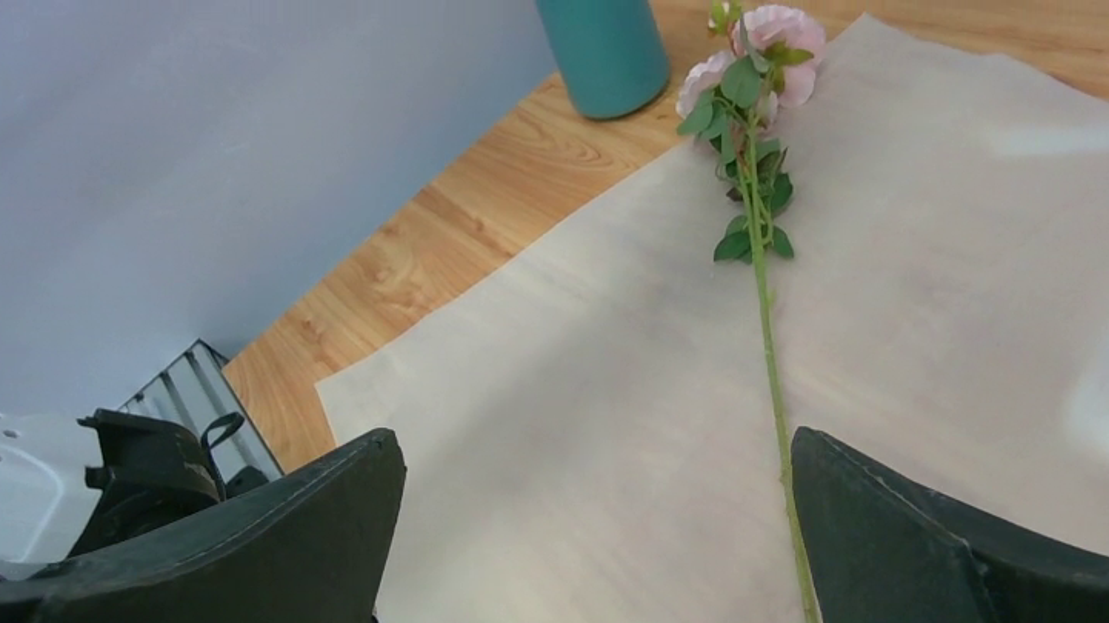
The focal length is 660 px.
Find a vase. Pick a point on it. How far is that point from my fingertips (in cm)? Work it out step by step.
Where the fingertips would meet: pixel (571, 445), depth ≈ 14.9 cm
Vase: pixel (602, 31), depth ≈ 54.3 cm
Forward = object depth - fingertip depth = 54.3 - 14.9 = 39.4 cm
Right of the fingertips ≈ 0.9 cm
Down from the fingertips ≈ -29.4 cm
Straight-line distance = √(forward² + right² + down²) = √(39.4² + 0.9² + (-29.4)²) = 49.2 cm
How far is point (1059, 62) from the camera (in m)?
0.46
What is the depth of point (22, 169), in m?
0.51
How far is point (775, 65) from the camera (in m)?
0.51
